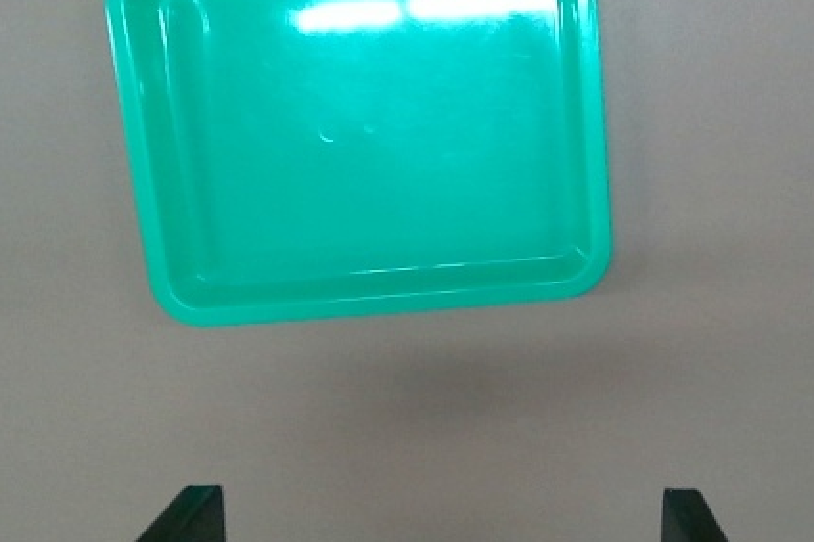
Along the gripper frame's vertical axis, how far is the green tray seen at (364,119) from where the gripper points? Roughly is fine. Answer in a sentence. In the gripper frame, the vertical correction needed to align with the green tray seen at (364,119) is 10 cm up.
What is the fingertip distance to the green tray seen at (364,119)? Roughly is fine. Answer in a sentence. From the end effector fingertips to the green tray seen at (364,119) it is 41 cm.
